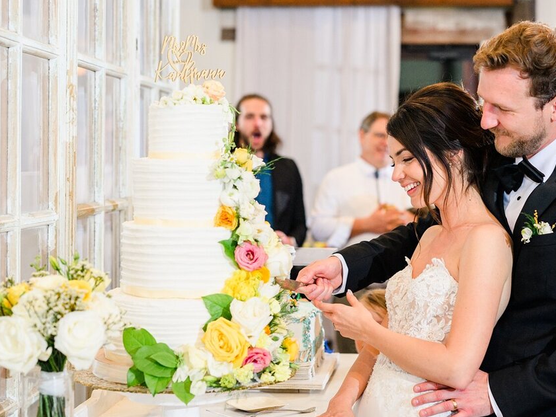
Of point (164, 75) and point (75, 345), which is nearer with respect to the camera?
point (75, 345)

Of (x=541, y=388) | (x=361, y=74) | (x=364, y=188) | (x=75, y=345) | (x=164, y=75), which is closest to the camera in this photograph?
(x=75, y=345)

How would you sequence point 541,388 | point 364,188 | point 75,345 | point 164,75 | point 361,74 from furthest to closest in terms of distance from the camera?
point 361,74
point 364,188
point 164,75
point 541,388
point 75,345

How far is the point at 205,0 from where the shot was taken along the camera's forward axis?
21.1 ft

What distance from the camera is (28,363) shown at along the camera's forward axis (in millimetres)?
1483

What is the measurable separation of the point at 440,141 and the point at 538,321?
48 centimetres

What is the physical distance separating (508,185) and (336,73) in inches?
174

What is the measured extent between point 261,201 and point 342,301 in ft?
4.32

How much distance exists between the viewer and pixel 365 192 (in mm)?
5020

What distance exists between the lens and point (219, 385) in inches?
69.1

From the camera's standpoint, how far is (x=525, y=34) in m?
1.88

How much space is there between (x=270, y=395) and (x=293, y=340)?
474 mm

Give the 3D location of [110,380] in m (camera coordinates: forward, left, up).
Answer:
(1.84, 0.37, -0.38)

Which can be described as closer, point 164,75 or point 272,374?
point 272,374

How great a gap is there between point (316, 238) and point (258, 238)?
10.4ft

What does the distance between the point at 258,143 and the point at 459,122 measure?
8.88 feet

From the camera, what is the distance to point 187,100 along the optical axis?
192 centimetres

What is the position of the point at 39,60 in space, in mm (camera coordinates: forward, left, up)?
(2027, 571, 354)

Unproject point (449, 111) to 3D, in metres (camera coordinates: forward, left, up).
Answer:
(2.01, -0.42, 0.23)

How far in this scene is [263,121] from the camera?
4.71 metres

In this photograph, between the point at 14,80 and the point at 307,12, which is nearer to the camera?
the point at 14,80

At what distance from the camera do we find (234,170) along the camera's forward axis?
6.14ft

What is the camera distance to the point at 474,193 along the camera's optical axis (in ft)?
6.68
